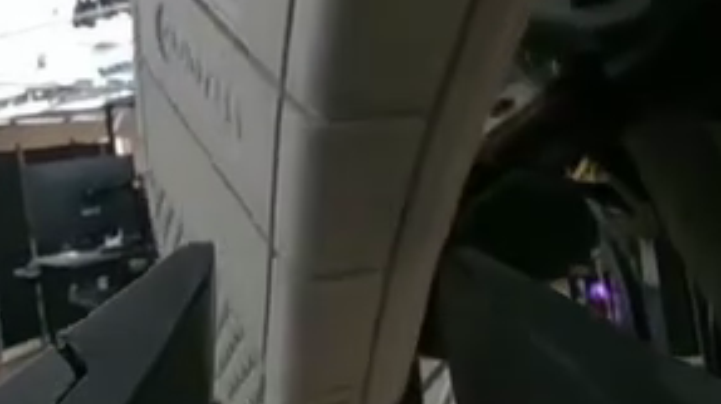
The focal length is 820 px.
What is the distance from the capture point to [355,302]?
11.6 centimetres

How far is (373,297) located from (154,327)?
4.4 centimetres

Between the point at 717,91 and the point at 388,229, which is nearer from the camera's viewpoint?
the point at 388,229

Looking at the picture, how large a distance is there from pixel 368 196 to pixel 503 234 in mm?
38

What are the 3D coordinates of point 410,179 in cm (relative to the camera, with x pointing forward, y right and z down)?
(10.3, 0.6, -0.3)

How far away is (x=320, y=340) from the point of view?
0.120m

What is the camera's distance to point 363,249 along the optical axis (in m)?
0.109

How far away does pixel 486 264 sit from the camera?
0.326ft

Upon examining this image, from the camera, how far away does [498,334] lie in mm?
88

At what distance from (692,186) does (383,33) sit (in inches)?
4.11

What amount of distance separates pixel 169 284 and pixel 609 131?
0.305ft

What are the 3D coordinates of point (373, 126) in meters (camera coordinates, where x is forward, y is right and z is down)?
(0.096, 0.001, -0.009)

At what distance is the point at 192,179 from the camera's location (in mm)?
142

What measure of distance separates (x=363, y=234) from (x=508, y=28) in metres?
0.033

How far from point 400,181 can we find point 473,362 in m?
0.023

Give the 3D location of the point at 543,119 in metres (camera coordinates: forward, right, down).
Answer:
(0.147, 0.031, -0.015)

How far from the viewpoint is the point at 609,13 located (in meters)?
0.138

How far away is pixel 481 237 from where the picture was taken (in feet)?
0.436

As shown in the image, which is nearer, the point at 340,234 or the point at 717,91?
the point at 340,234

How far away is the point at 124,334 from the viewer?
75mm
